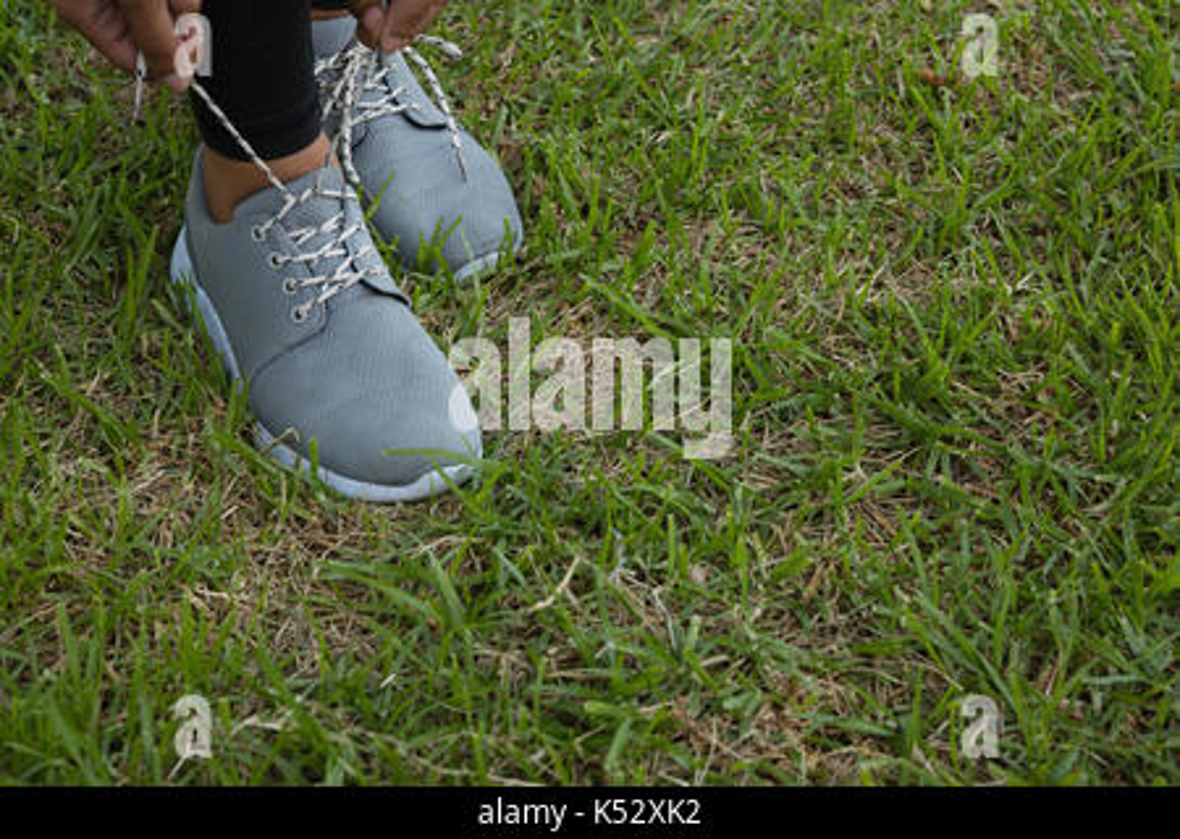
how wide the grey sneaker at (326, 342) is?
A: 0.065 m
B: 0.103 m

B: 0.103 m

